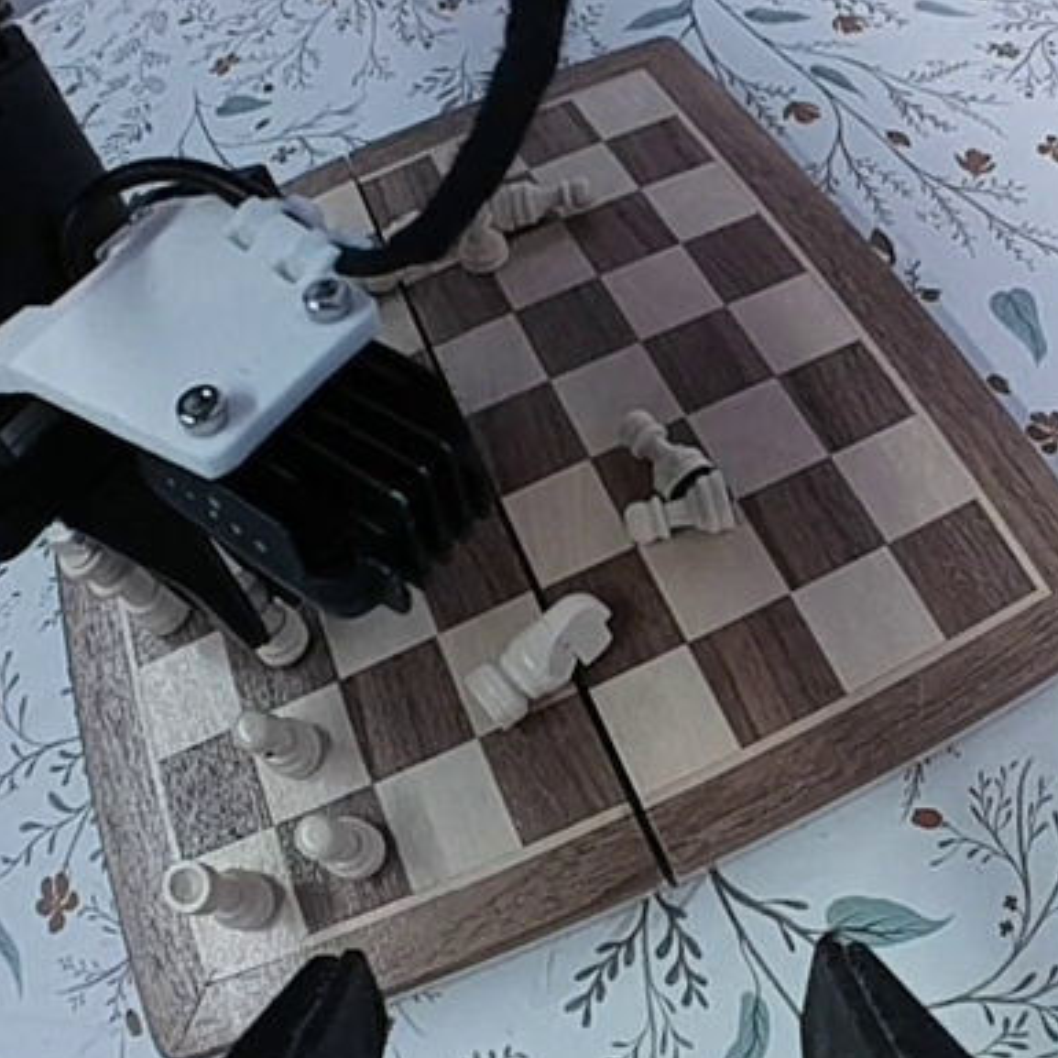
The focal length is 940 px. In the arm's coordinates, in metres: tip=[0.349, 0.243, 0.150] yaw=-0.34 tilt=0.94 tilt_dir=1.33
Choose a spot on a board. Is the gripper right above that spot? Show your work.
Board: pixel (908, 575)
Spot straight below the gripper: (656, 982)
Offset right in the picture ≈ 0.071 m
Offset up in the picture ≈ 0.096 m
Picture right, in the arm's axes = (cos(yaw), sin(yaw)) = (cos(-0.34), sin(-0.34)) = (0.943, -0.333)
Picture up, in the arm's axes = (-sin(yaw), cos(yaw)) = (0.333, 0.943)
Move = offset right * picture right + offset up * picture up = 0.071 * (0.943, -0.333) + 0.096 * (0.333, 0.943) = (0.099, 0.067) m
Target = tip + move = (0.349, 0.243) + (0.099, 0.067) = (0.448, 0.310) m
Length of the move = sqrt(0.099^2 + 0.067^2) = 0.120 m
Lined up (within 0.02 m)? 0.120 >= 0.02, so no
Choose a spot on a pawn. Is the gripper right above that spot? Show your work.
Pawn: pixel (339, 845)
Spot straight below the gripper: (656, 982)
Offset right in the picture ≈ -0.068 m
Offset up in the picture ≈ 0.031 m
Picture right, in the arm's axes = (cos(yaw), sin(yaw)) = (cos(-0.34), sin(-0.34)) = (0.943, -0.333)
Picture up, in the arm's axes = (-sin(yaw), cos(yaw)) = (0.333, 0.943)
Move = offset right * picture right + offset up * picture up = -0.068 * (0.943, -0.333) + 0.031 * (0.333, 0.943) = (-0.054, 0.052) m
Target = tip + move = (0.349, 0.243) + (-0.054, 0.052) = (0.295, 0.295) m
Length of the move = sqrt((-0.054)^2 + 0.052^2) = 0.075 m
Lined up (within 0.02 m)? 0.075 >= 0.02, so no
